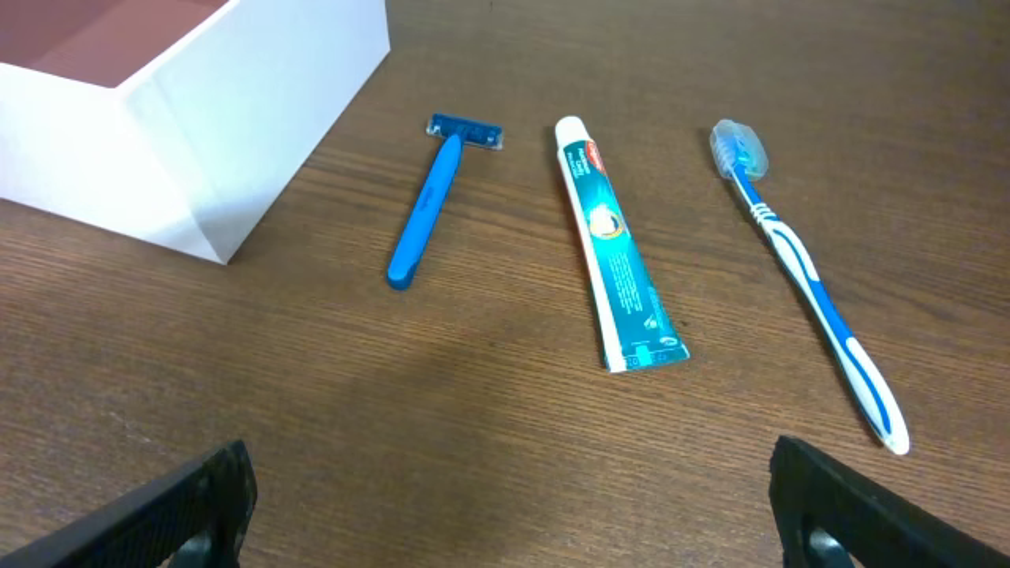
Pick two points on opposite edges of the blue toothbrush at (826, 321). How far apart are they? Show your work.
Real span ≈ 19.0 cm
Opposite edges: (721, 121), (895, 453)
Span in pixels = √((895 - 721)² + (453 - 121)²) = 375 px
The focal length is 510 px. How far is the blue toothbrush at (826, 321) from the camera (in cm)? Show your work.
Depth = focal length · real span / span in pixels = 510 · 19.0 / 375 = 25.8 cm
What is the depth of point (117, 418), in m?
0.193
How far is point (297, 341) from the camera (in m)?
0.217
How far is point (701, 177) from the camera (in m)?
0.292
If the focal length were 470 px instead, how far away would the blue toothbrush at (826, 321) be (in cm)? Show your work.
Depth = focal length · real span / span in pixels = 470 · 19.0 / 375 = 23.8 cm
